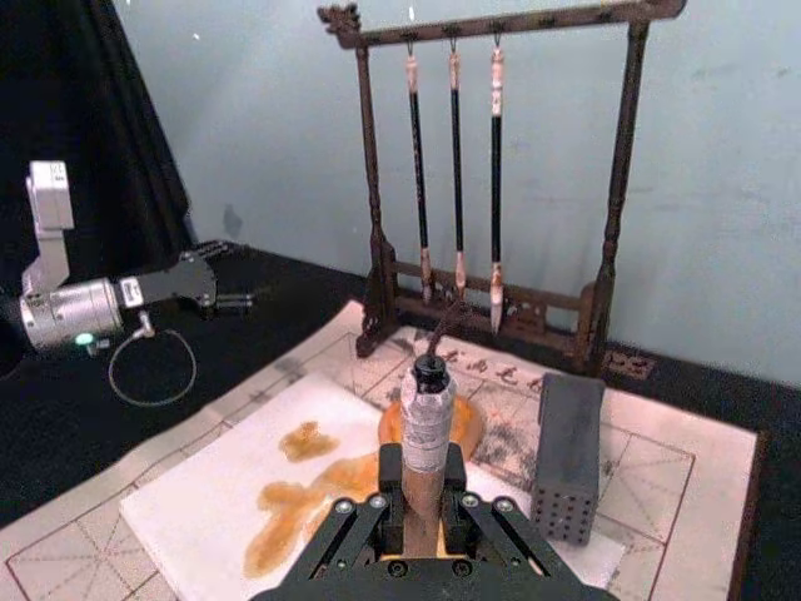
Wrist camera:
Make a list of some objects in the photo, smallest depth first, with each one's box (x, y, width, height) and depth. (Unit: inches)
- dark gray rectangular box: [531, 373, 74, 172], 13.1 in
- orange round dish: [378, 394, 106, 67], 17.7 in
- wooden brush stand: [318, 0, 368, 376], 19.6 in

